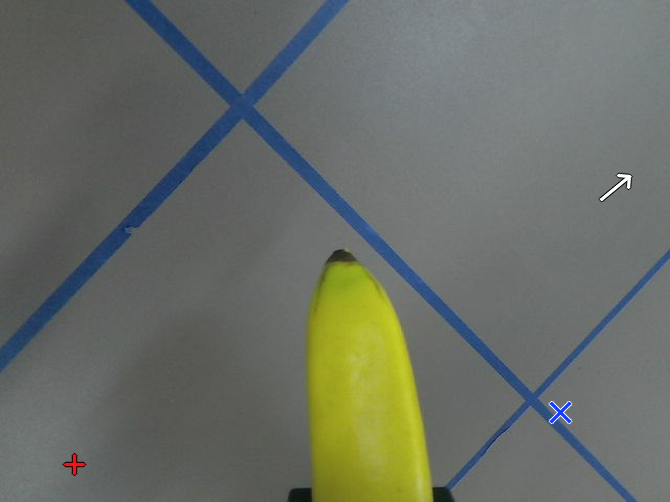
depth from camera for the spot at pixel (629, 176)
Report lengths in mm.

433 millimetres.

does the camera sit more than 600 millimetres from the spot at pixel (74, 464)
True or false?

False.

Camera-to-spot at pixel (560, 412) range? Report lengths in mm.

510 millimetres.

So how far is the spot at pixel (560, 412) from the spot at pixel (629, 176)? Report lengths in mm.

250 millimetres.

